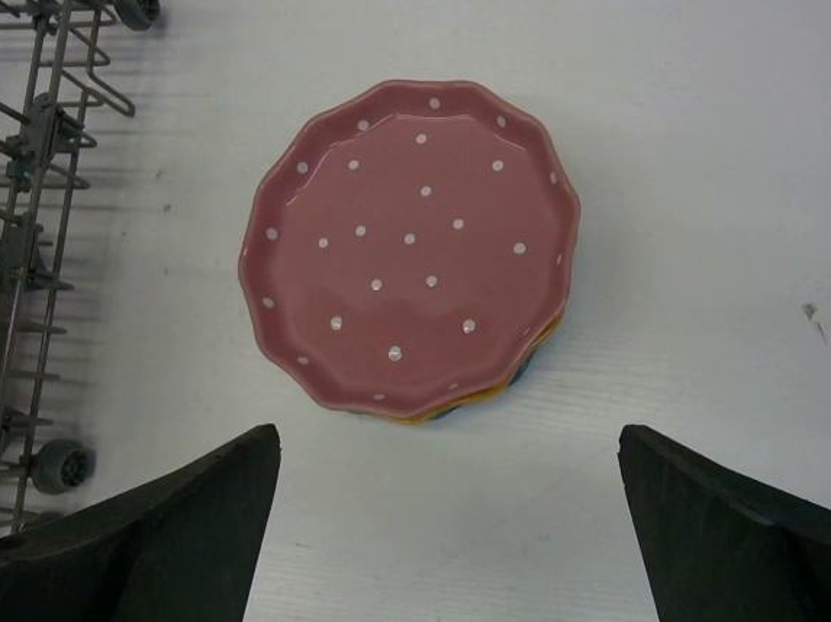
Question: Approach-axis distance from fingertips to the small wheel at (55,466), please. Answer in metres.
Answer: 0.103 metres.

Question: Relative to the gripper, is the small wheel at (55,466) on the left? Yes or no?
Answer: yes

